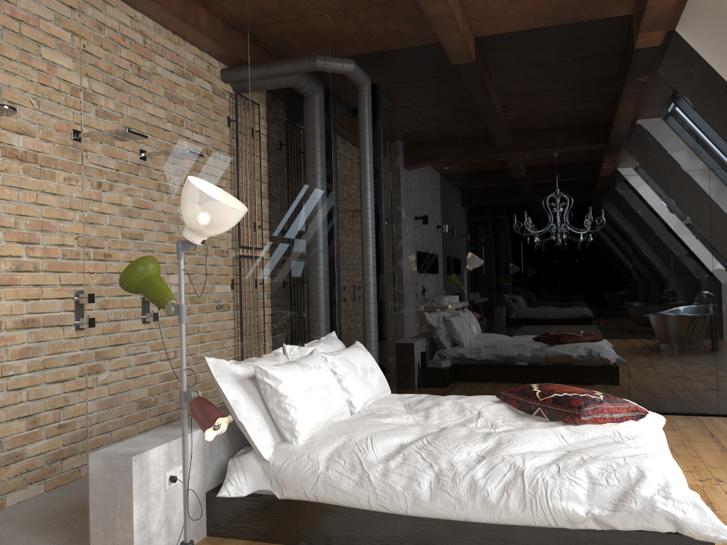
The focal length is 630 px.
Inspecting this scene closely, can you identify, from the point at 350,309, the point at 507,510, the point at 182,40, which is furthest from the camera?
the point at 350,309

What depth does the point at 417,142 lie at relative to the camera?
5.89 meters

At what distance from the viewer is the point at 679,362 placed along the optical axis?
518 centimetres

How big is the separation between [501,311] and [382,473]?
10.6 feet

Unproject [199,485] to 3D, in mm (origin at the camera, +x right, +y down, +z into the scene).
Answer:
(-743, 962, 2847)

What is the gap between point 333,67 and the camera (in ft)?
17.6

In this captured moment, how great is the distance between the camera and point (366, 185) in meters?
5.79

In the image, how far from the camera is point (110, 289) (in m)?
2.64

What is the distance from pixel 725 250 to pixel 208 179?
414 cm

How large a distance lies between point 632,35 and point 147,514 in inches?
203

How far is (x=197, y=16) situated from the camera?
10.9 feet

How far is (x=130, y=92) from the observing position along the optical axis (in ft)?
9.19

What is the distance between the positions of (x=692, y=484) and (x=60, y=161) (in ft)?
13.3

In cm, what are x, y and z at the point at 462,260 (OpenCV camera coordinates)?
(90, -11, 575)

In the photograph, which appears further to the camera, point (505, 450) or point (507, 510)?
point (505, 450)

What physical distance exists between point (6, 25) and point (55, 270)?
1367mm

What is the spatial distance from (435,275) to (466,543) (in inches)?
137

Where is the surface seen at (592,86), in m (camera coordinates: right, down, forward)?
(1.97, -1.60, 5.42)

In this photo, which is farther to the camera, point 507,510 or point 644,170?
point 644,170

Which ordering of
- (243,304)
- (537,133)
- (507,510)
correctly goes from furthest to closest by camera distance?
(537,133) > (243,304) > (507,510)

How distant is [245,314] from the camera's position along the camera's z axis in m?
3.72

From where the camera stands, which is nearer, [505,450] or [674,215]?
[505,450]

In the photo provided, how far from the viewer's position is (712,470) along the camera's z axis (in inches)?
144
